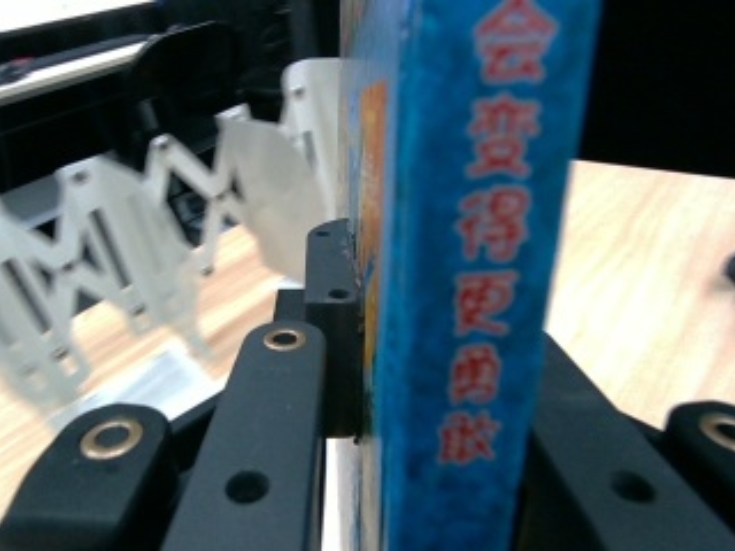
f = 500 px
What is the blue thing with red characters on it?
Looks like a book, seen spine-on
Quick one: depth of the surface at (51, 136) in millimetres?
1718mm
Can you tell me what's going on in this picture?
A black gripper is around a blue book-like object with red Chinese characters, above a light wooden surface with a pale folding lattice object to the left.
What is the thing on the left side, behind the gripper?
A pale zigzag, folding rack-like object
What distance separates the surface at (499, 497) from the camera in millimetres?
56mm
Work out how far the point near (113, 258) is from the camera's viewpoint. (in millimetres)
325mm
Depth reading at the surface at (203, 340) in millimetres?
372mm
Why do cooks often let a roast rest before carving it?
So it keeps more of its juices
